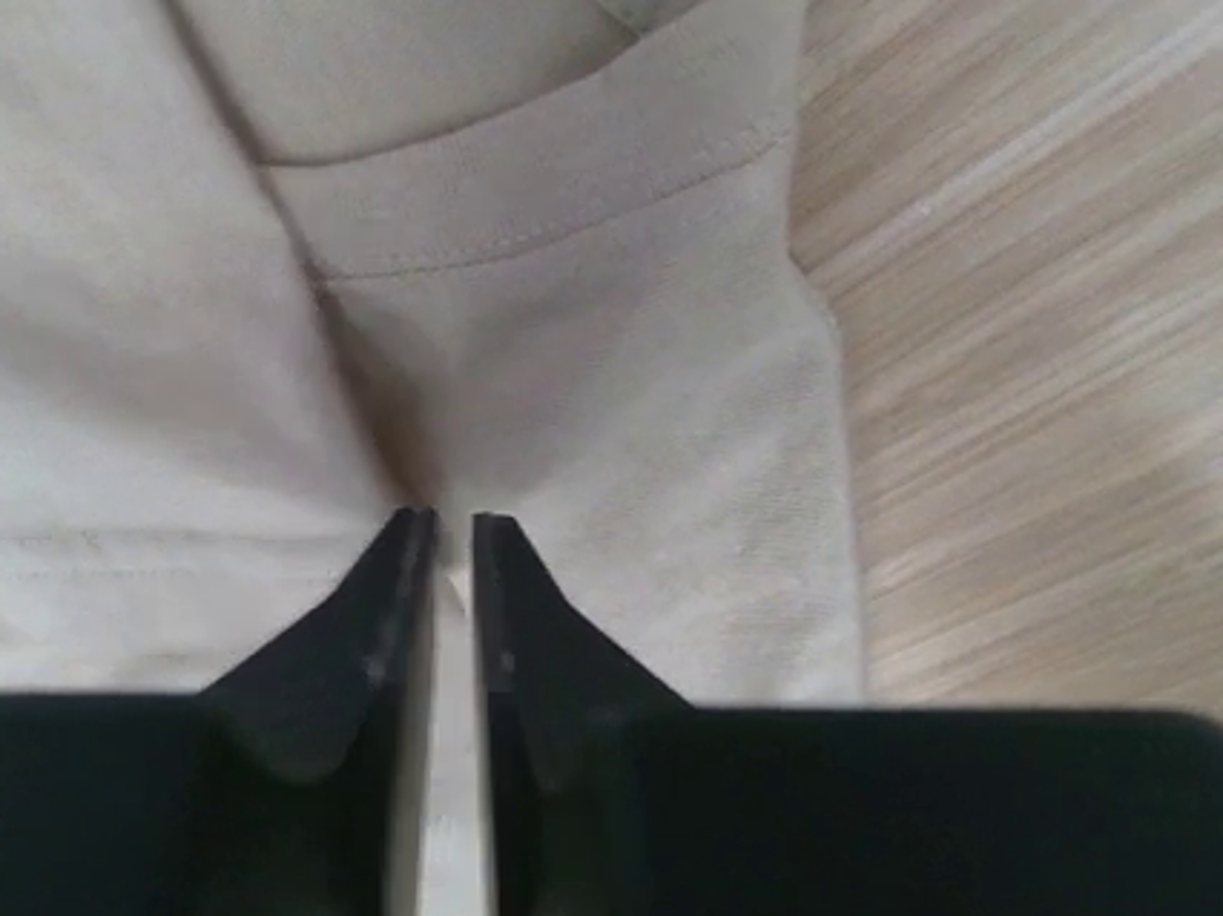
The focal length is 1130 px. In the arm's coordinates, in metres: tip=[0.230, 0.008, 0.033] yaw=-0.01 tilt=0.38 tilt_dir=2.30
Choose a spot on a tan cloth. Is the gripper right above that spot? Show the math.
Tan cloth: at (35, 78)
Going straight down, the gripper lands at: (482, 457)
Offset right in the image ~ -0.062 m
Offset up in the image ~ 0.050 m
Image right, in the arm's axes = (cos(yaw), sin(yaw)) = (cos(-0.01), sin(-0.01)) = (1.000, -0.010)
Image up, in the arm's axes = (-sin(yaw), cos(yaw)) = (0.010, 1.000)
Move = offset right * image right + offset up * image up = -0.062 * (1.000, -0.010) + 0.050 * (0.010, 1.000) = (-0.061, 0.051) m
New position = tip + move = (0.230, 0.008) + (-0.061, 0.051) = (0.169, 0.059) m
Distance to move = sqrt((-0.061)**2 + 0.051**2) = 0.080 m
Lined up (within 0.02 m)? 0.080 >= 0.02, so no
